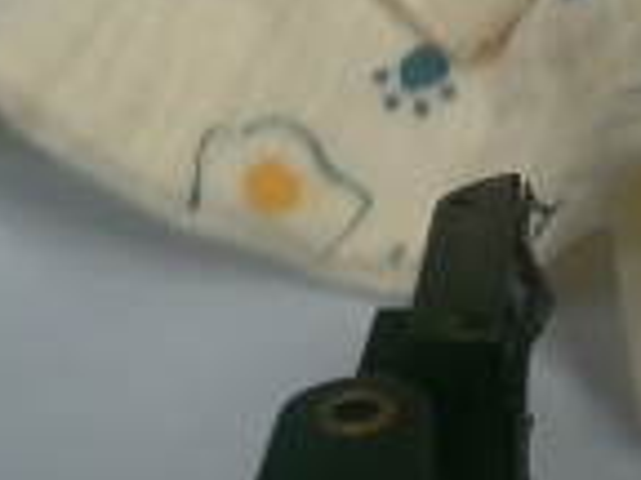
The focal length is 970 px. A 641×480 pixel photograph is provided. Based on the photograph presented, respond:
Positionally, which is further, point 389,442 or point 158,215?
point 158,215

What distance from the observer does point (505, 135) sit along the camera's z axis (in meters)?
0.164

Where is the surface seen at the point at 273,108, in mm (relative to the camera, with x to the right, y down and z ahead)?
(-7, -23, 173)

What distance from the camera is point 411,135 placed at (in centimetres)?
17.0

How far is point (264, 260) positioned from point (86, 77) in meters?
0.042

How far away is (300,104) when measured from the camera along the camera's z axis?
17.3cm

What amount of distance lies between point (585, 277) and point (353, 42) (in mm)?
61

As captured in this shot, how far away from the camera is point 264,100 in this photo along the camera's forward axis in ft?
0.569

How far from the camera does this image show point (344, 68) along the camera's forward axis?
0.176m

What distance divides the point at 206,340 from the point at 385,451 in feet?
0.346

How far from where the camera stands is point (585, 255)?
0.156m

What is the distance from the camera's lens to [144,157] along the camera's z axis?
0.170 metres

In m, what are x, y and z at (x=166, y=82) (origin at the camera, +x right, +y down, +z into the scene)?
(-0.025, -0.027, 0.173)

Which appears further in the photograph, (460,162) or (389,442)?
(460,162)

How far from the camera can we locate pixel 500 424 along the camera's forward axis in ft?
0.254

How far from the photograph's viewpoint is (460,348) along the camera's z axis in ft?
0.253

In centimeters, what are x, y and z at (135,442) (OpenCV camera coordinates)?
(-2.8, 3.2, 16.7)

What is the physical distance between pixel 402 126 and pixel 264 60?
0.027 m

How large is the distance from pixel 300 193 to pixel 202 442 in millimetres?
43

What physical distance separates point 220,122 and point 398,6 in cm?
4.0
